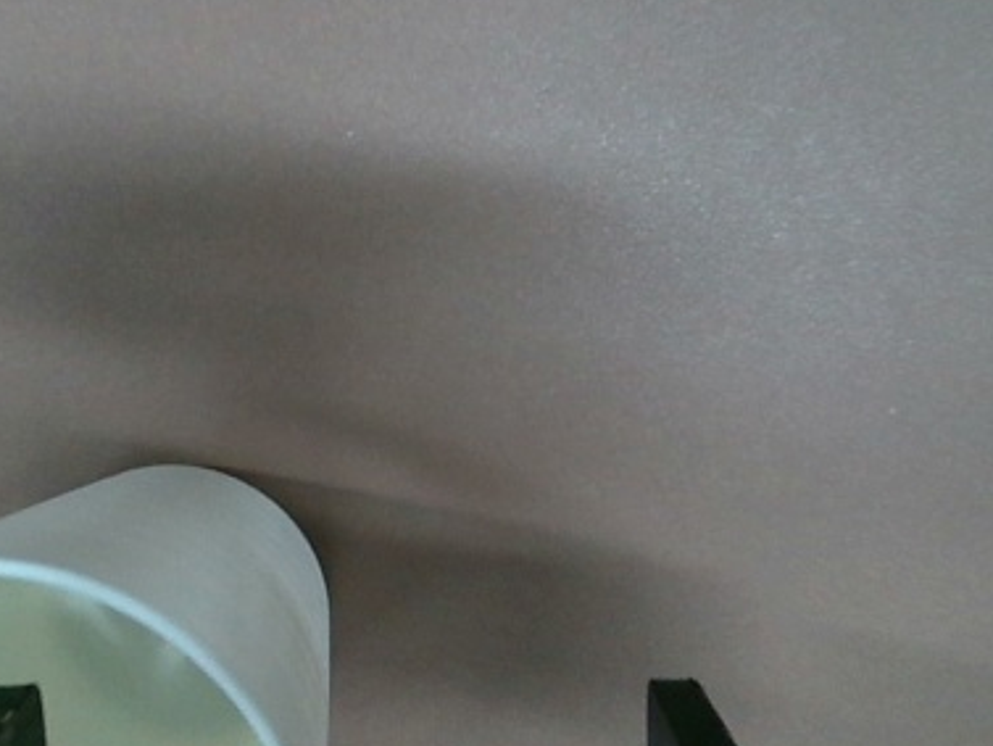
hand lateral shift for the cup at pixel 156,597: Left by 18mm
